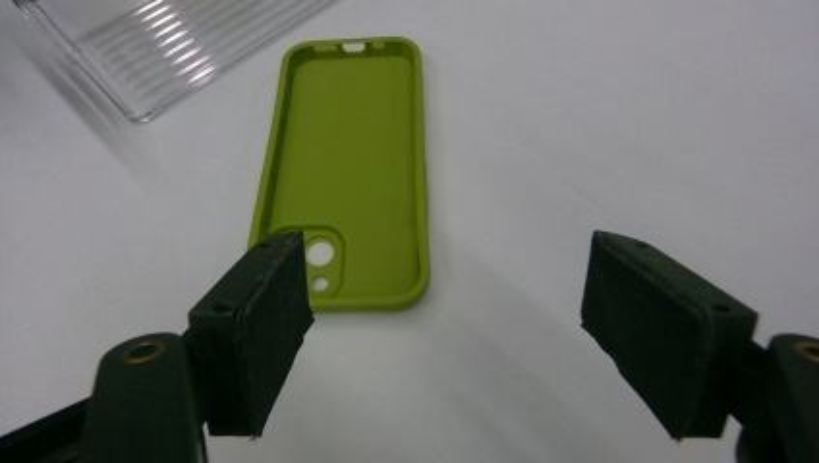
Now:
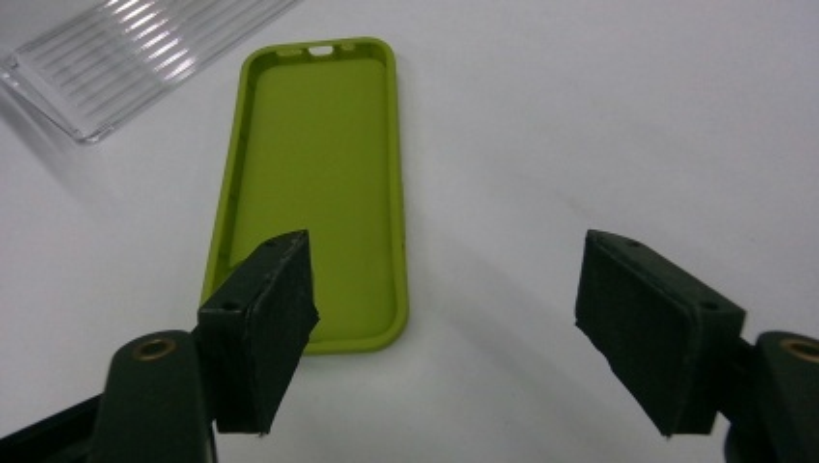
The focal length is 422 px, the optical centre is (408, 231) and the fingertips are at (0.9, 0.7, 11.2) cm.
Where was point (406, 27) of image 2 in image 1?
[431, 27]
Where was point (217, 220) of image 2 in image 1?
[259, 194]
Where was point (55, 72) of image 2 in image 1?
[112, 58]
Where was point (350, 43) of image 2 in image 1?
[380, 41]
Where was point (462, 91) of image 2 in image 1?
[481, 88]
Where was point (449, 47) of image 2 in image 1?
[470, 48]
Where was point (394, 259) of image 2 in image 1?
[418, 230]
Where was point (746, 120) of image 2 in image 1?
[744, 122]
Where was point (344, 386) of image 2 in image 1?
[363, 344]
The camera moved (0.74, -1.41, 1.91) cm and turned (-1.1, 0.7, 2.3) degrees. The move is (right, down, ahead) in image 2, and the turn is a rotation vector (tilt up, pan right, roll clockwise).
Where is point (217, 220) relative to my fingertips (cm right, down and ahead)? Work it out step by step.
Same point in image 1: (259, 194)
Lens distortion: small
With the camera's turn undone = (259, 194) rotated by (1.1, -0.7, -2.3) degrees = (251, 192)
Parallax in x = 251 - 217 = 34 px
Pixels from centre = 251 - 408 = -157 px
Depth = (focal length · move right - pixels from centre · move ahead) / parallax = (422 · 0.74 - (-157) · 1.91) / 34 = (312.28 - (-299.87)) / 34 = 612.15 / 34 = 18.0 cm
Right of the camera = (x - centre x) · depth / focal length = (217 - 408) · 18.0 / 422 = -8.1 cm
Down from the camera = (y - centre y) · depth / focal length = (220 - 231) · 18.0 / 422 = -0.5 cm
Offset = (right, down, depth) - fingertips = (-8.1, -0.5, 18.0) - (0.9, 0.7, 11.2) = (-9.0, -1.2, 6.8) cm
Is that point where the fingertips would close? no
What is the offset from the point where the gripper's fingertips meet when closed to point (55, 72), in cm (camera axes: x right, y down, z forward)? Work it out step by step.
Same point in image 1: (112, 58)
Lens distortion: small
With the camera's turn undone = (112, 58) rotated by (1.1, -0.7, -2.3) degrees = (95, 59)
Parallax in x = 95 - 55 = 40 px
Pixels from centre = 95 - 408 = -313 px
Depth = (focal length · move right - pixels from centre · move ahead) / parallax = (422 · 0.74 - (-313) · 1.91) / 40 = (312.28 - (-597.83)) / 40 = 910.11 / 40 = 22.8 cm
Right of the camera ≈ -19.3 cm
Down from the camera ≈ -8.7 cm
Offset = (right, down, depth) - fingertips = (-19.3, -8.7, 22.8) - (0.9, 0.7, 11.2) = (-20.2, -9.4, 11.6) cm
Is that point where the fingertips would close? no
